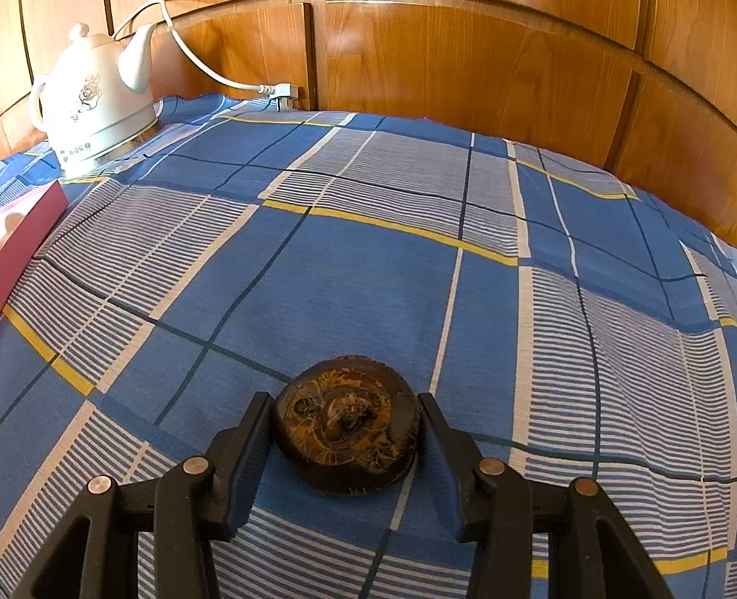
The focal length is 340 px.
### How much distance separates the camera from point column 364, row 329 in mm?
146

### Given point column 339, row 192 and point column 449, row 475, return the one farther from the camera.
point column 339, row 192

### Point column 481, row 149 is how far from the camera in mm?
288

